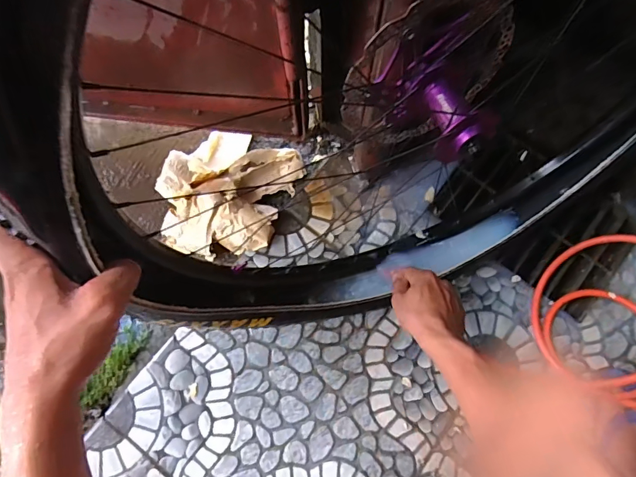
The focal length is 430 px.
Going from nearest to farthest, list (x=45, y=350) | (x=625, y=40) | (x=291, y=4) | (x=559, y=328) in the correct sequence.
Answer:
(x=45, y=350) → (x=291, y=4) → (x=625, y=40) → (x=559, y=328)

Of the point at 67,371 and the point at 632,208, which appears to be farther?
the point at 632,208

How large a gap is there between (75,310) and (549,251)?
0.702 meters

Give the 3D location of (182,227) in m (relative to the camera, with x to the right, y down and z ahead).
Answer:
(-0.213, -0.018, 0.681)

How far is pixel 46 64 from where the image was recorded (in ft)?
0.604

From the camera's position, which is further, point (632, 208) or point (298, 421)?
point (632, 208)

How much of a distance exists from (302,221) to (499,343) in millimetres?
358

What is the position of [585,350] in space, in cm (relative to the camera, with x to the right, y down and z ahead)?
(40.7, 17.0, 65.6)

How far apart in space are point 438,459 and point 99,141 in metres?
0.739

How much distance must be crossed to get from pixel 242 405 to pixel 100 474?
8.20 inches

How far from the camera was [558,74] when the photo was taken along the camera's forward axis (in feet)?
2.013

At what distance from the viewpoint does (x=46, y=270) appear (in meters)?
0.285

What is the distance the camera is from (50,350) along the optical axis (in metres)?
0.267

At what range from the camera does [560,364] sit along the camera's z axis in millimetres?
639

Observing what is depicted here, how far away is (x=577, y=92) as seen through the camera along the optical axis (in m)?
0.640

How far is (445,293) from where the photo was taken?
563 millimetres

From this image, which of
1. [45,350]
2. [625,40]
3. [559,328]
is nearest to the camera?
[45,350]

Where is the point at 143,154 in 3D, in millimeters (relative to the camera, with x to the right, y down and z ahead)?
(-298, -144, 739)

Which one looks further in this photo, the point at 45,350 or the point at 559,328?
the point at 559,328

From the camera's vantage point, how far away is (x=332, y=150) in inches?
29.48

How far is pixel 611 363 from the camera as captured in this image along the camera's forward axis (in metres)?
0.659

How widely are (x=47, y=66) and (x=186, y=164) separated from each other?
0.536 meters

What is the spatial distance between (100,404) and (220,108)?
0.482 metres
